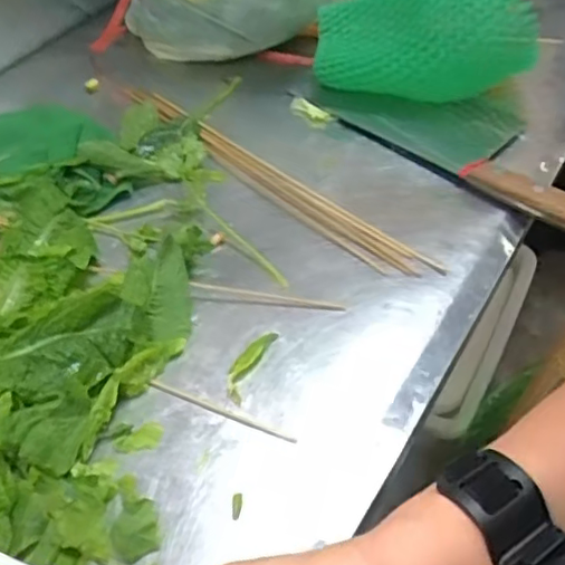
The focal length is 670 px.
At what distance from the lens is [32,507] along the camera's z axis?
42.4cm

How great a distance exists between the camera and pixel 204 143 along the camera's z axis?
2.168 ft

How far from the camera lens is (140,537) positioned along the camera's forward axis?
1.340ft

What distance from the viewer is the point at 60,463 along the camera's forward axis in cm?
44.6

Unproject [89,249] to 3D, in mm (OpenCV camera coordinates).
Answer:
(-164, -28, 568)

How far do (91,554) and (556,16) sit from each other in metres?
0.685

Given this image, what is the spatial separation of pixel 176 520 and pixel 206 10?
52.2 centimetres

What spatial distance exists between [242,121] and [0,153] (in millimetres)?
247

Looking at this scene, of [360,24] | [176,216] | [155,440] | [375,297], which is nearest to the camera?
[155,440]

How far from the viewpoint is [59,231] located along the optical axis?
0.563 m

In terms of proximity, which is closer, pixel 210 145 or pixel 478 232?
pixel 478 232

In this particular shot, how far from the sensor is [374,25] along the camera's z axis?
0.670 metres

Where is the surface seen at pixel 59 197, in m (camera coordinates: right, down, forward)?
(-0.197, -0.076, 0.585)

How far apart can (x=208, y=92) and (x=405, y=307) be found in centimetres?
38.5

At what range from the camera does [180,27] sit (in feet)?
2.430

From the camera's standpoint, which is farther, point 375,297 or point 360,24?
point 360,24

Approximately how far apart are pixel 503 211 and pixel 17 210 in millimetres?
431

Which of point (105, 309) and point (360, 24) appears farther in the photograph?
point (360, 24)

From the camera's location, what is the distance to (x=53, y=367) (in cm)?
45.9

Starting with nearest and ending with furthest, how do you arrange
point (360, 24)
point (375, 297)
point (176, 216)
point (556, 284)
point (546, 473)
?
1. point (546, 473)
2. point (375, 297)
3. point (176, 216)
4. point (360, 24)
5. point (556, 284)

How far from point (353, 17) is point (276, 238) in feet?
0.893

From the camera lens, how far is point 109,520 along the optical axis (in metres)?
0.419

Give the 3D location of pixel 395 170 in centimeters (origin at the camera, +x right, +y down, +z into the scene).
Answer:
(10.7, -10.6, 62.6)
